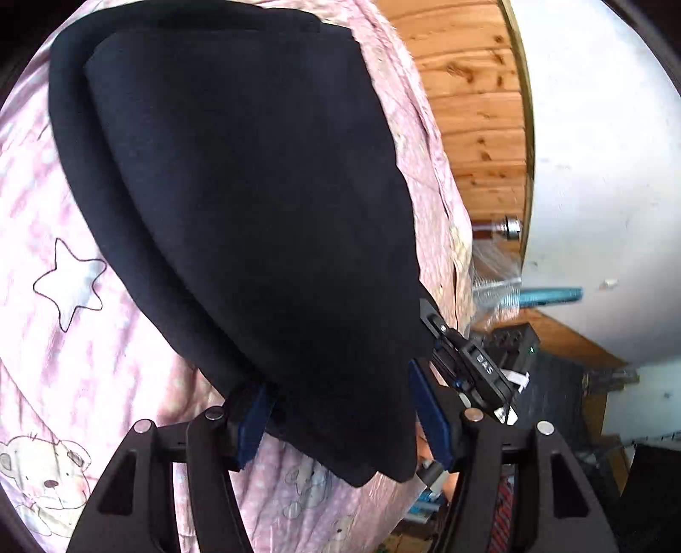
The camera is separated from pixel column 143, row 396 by 3.0 in.
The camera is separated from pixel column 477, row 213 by 25.7 in.
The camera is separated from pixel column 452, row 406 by 3.4 in.
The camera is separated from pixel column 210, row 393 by 4.1 in.
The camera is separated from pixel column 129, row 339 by 2.9 in.
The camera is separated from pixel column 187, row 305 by 3.4 in.
